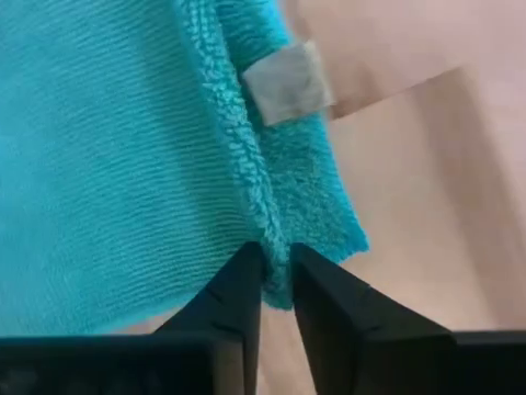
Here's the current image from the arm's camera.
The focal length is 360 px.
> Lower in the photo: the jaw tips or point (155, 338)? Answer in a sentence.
In the photo, point (155, 338) appears lower than the jaw tips.
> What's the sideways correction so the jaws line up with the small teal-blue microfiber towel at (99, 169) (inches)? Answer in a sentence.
The left/right gap between the gripper fingers and the small teal-blue microfiber towel at (99, 169) measures 2.5 in to the left.
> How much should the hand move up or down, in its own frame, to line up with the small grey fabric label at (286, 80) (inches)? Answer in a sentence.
The TCP, moving up or down in the end effector's frame to center on the small grey fabric label at (286, 80), needs to go 2.0 in up.
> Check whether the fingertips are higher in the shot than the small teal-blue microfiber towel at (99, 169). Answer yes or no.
No.
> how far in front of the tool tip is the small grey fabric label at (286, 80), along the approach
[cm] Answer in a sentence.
Projected onto the approach axis, the distance from the fingertips to the small grey fabric label at (286, 80) comes to 1.6 cm.
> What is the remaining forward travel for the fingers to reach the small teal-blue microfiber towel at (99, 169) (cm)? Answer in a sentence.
Ignoring sideways offset, the small teal-blue microfiber towel at (99, 169) is ahead of the fingertips along the gripper's pointing direction by 2.2 cm.
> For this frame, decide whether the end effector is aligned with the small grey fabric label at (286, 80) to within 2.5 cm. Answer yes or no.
No.
